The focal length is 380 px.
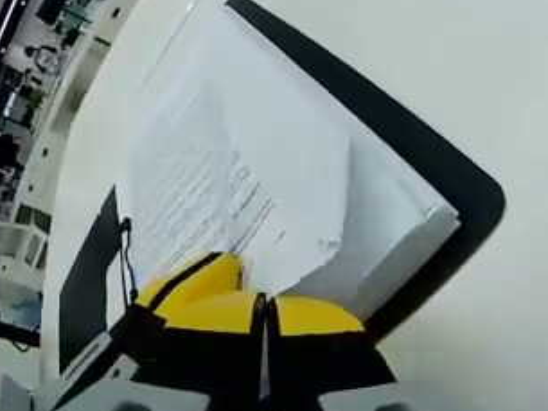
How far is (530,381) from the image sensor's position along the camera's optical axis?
3.18 inches

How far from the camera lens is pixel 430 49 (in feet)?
0.452

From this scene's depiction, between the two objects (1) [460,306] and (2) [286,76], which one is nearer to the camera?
(1) [460,306]

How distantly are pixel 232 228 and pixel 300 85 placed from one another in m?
0.079

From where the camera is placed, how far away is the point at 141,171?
324 millimetres

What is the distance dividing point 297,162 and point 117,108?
0.487 m

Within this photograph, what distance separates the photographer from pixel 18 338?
23.46 inches

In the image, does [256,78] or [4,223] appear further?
[4,223]

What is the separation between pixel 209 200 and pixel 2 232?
3.385 meters

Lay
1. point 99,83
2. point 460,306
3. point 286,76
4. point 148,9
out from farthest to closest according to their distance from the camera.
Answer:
point 99,83, point 148,9, point 286,76, point 460,306

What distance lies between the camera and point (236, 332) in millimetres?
90

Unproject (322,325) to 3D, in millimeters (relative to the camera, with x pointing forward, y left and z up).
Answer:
(95, -13, -32)

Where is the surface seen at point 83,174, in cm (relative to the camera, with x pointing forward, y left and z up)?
(60.4, 33.1, 4.3)

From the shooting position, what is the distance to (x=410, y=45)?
146 millimetres

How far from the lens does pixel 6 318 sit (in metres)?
3.334

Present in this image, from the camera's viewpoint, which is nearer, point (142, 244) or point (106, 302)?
point (142, 244)

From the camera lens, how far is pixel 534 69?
10.0 cm

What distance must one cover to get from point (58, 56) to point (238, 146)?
586.3 centimetres

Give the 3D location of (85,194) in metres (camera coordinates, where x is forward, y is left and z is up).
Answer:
(0.549, 0.296, 0.007)

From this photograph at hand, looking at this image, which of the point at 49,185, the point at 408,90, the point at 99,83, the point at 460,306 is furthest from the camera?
the point at 49,185

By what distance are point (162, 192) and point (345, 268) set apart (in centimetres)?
18.4

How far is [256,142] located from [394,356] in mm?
127

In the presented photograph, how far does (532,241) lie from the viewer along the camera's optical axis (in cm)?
9.3
